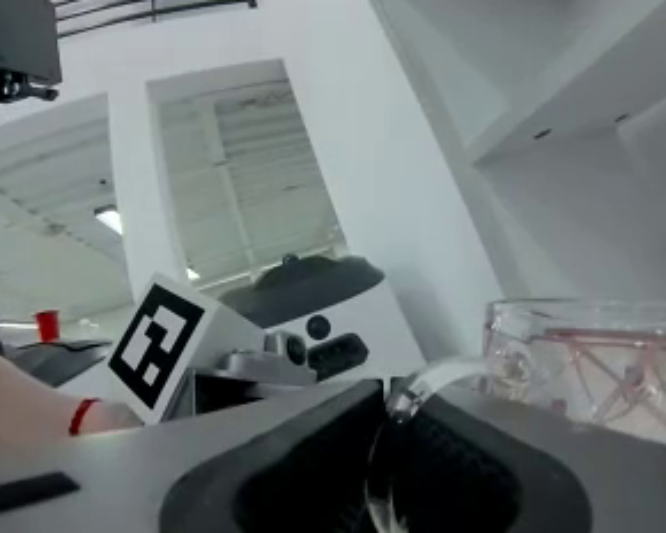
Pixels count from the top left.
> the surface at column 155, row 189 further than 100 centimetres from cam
Yes
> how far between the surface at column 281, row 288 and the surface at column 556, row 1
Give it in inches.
29 inches
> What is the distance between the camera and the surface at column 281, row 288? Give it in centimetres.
81 centimetres
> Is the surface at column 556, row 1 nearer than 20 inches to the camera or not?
Yes
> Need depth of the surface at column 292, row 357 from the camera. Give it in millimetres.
208 millimetres
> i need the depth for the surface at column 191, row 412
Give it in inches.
6 inches
